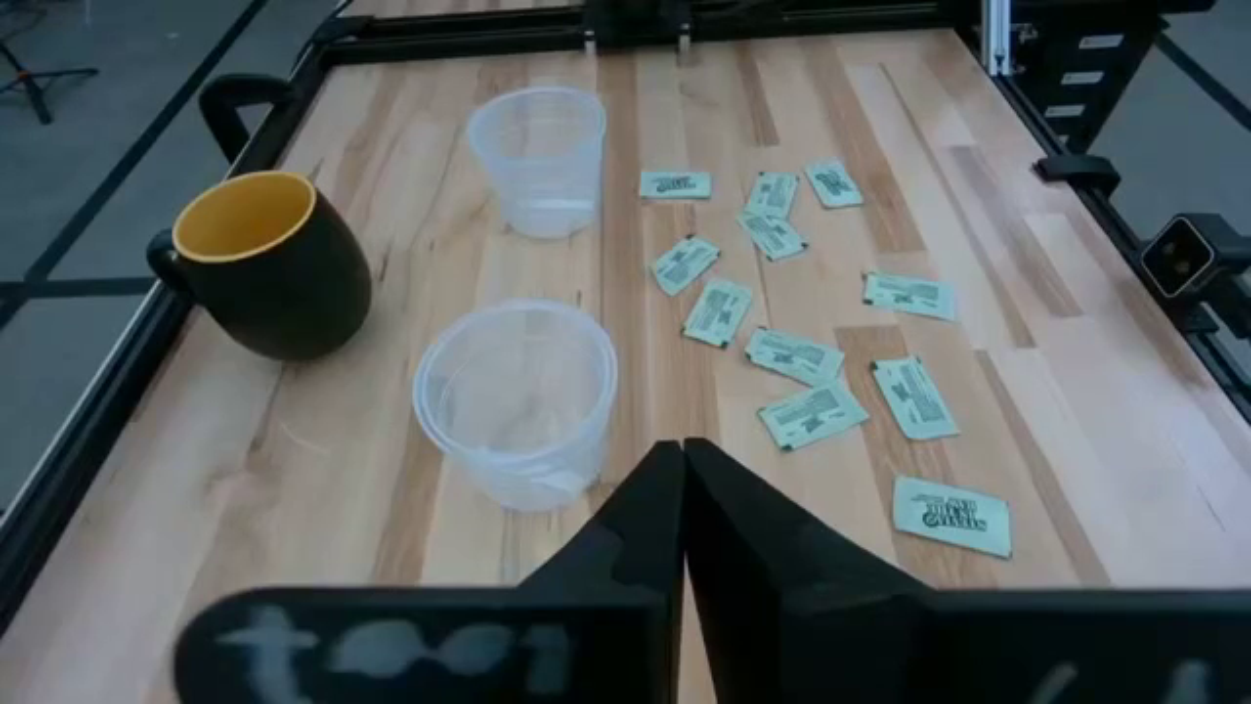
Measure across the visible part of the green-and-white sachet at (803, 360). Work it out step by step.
Physical size ≈ 6.1 cm
Endpoints: (750, 343), (837, 372)
Apparent size = √((837 - 750)² + (372 - 343)²) = 92 px
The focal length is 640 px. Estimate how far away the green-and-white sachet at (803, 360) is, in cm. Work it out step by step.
Distance from the camera = focal length × physical size / apparent size = 640 × 6.1 / 92 = 42.4 cm
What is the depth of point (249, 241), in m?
0.428
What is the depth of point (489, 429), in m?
0.408
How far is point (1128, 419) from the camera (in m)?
0.390
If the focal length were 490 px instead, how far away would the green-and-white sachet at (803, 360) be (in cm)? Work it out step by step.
Distance from the camera = focal length × physical size / apparent size = 490 × 6.1 / 92 = 32.5 cm
